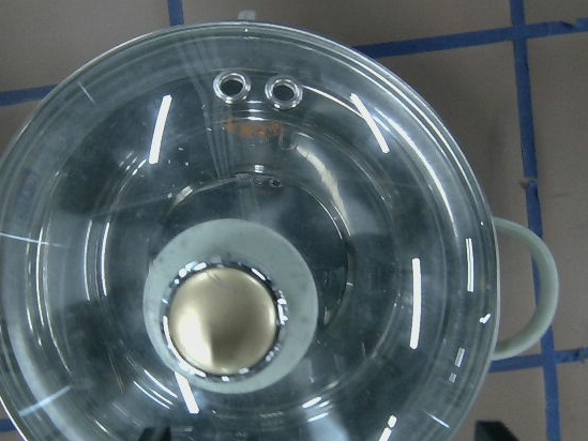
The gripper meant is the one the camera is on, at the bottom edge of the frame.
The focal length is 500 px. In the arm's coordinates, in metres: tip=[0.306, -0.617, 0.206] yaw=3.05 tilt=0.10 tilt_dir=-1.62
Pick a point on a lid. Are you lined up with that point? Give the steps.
Lid: pixel (236, 239)
Where the gripper would land: (301, 330)
Gap right in the image: about -0.028 m
Gap up in the image: about 0.065 m
Image right, in the arm's axes = (cos(yaw), sin(yaw)) = (cos(3.05), sin(3.05)) = (-0.996, 0.091)
Image up, in the arm's axes = (-sin(yaw), cos(yaw)) = (-0.091, -0.996)
Move = gap right * image right + gap up * image up = -0.028 * (-0.996, 0.091) + 0.065 * (-0.091, -0.996) = (0.022, -0.067) m
Goal = tip + move = (0.306, -0.617) + (0.022, -0.067) = (0.328, -0.684) m
Length of the move = sqrt(0.022^2 + (-0.067)^2) = 0.071 m
Lined up (within 0.02 m)? 0.071 >= 0.02, so no
